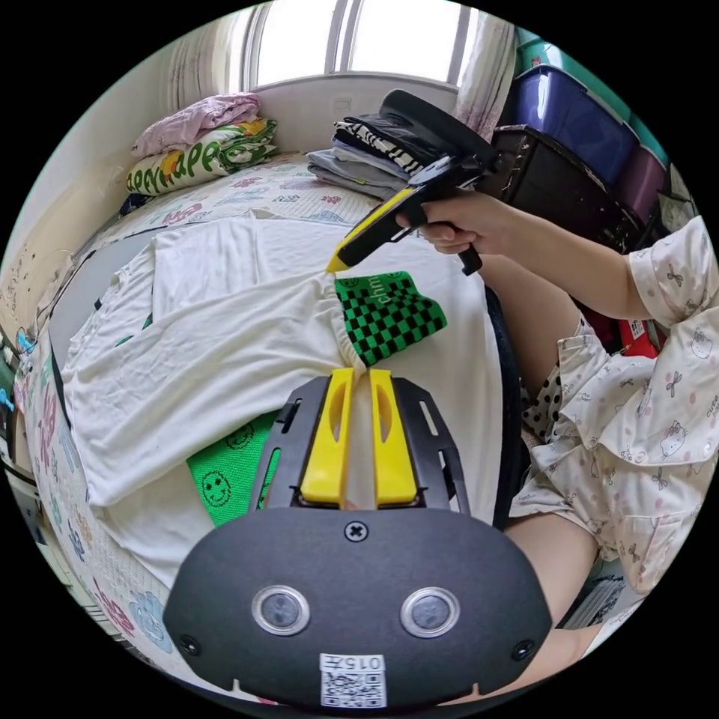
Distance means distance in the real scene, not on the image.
Going straight from point (181,326) to point (475,398) covers 18 inches.
Point (475,398) has a depth from the camera of 11 inches.
In the depth comparison of point (311,284) and point (281,347), the closer one is point (281,347).
In the real scene, point (434,272) and point (311,284) are separated by 9 inches, point to point.
